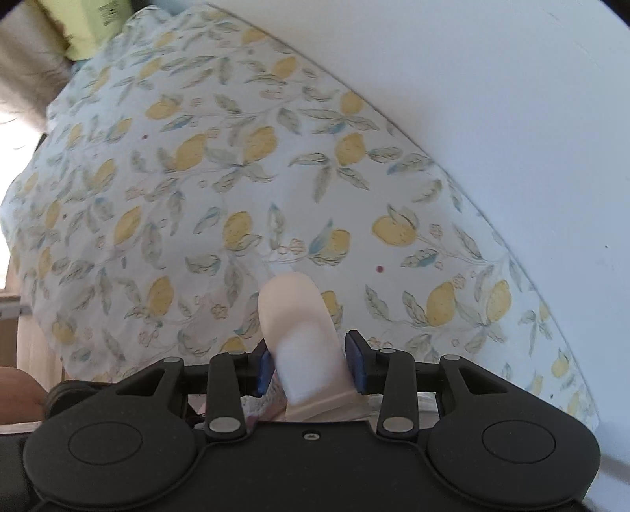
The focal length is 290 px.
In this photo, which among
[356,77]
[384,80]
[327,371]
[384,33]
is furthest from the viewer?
[356,77]

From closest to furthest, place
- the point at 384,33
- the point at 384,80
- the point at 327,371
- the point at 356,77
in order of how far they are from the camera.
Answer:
the point at 327,371, the point at 384,33, the point at 384,80, the point at 356,77

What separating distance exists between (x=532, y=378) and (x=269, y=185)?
376 millimetres

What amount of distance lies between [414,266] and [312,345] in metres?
0.19

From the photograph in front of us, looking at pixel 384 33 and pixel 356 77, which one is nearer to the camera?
pixel 384 33

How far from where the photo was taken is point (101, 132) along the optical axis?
28.3 centimetres

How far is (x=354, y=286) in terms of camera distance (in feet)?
0.89

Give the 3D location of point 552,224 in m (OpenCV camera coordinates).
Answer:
(0.221, -0.044, 0.199)

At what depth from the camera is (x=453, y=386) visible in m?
0.07

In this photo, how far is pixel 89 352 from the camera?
26.2 cm

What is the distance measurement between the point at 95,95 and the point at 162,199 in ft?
0.81

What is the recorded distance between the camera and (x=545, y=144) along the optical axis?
6.01 inches

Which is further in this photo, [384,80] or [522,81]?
[384,80]

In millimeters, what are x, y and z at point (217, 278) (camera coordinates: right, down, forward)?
(-87, 4, 269)

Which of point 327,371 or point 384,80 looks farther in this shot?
point 384,80

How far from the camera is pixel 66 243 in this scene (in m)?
0.27

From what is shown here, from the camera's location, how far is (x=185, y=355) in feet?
0.86

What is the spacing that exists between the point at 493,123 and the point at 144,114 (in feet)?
1.23

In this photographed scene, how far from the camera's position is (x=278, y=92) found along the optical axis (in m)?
0.29

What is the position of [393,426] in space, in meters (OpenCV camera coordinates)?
(0.018, 0.033, 0.057)

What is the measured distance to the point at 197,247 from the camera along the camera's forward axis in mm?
270

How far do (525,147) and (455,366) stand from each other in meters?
0.20

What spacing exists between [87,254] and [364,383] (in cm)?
33.0
